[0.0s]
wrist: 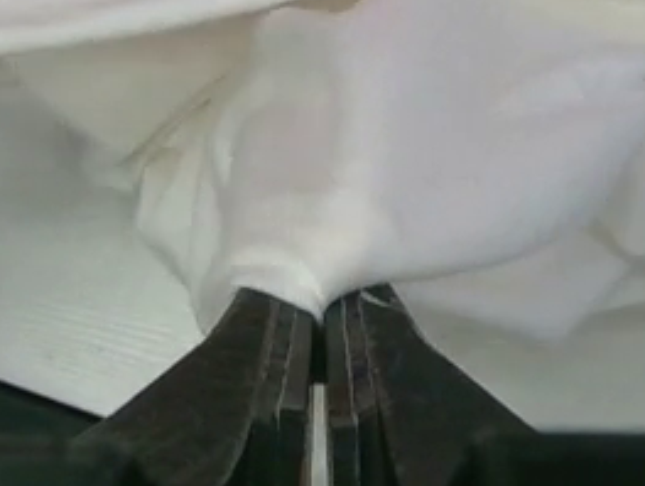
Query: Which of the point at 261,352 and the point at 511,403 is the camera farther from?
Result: point at 511,403
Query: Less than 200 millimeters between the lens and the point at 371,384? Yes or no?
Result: Yes.
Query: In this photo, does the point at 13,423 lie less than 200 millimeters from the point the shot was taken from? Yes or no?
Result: No.
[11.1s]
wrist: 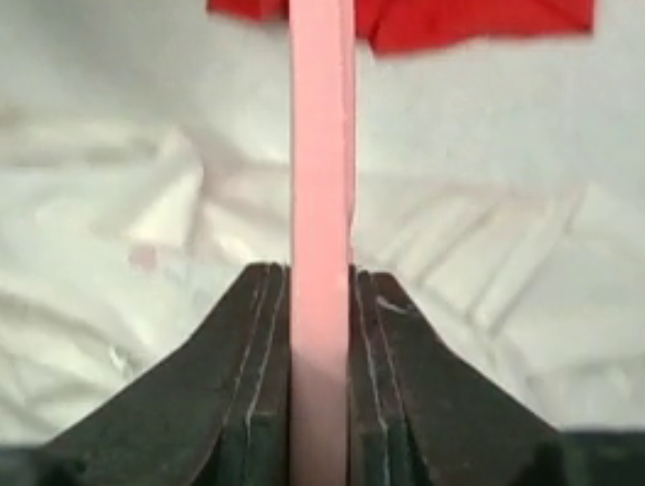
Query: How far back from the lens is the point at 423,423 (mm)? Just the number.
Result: 83
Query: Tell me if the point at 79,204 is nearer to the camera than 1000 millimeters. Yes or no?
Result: Yes.
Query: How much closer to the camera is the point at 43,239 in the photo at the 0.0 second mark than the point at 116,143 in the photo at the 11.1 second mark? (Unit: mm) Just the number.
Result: 86
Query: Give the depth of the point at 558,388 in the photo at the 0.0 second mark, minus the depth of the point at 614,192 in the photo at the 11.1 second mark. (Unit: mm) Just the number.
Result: -97
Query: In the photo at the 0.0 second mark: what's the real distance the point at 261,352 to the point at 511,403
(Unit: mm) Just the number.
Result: 334
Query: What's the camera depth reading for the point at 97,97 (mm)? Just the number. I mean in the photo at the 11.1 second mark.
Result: 552
